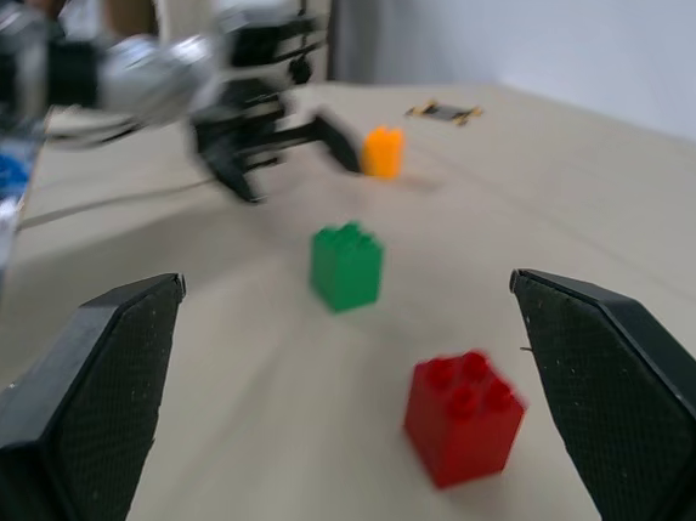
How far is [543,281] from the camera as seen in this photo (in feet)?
0.308

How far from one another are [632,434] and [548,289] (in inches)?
1.20

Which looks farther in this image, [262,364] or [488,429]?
[262,364]

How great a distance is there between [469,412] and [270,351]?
0.373 feet

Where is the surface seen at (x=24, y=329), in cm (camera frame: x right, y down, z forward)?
(-17.2, 3.7, 24.7)

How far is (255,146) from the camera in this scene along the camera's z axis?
0.352 metres

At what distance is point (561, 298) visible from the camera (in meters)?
0.087

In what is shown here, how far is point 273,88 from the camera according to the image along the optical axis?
351 millimetres

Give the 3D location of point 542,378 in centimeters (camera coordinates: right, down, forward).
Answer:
(3.7, 2.3, 9.4)

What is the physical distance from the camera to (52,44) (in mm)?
285

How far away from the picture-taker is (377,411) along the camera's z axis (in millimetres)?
220

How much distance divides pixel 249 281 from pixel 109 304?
0.226m

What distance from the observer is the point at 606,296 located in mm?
80

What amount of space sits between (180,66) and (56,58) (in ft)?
0.258

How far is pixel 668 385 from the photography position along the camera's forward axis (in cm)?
6.2

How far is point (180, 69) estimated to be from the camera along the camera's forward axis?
333 mm

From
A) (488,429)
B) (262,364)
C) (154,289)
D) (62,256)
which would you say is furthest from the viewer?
(62,256)

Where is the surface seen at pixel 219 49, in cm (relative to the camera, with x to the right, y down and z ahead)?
(-8.9, -14.7, 32.4)

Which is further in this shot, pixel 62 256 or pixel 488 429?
pixel 62 256

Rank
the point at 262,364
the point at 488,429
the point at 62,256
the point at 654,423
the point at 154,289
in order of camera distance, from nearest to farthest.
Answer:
the point at 654,423
the point at 154,289
the point at 488,429
the point at 262,364
the point at 62,256

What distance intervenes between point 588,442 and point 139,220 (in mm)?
343

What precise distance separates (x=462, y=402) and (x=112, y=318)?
13.5 cm
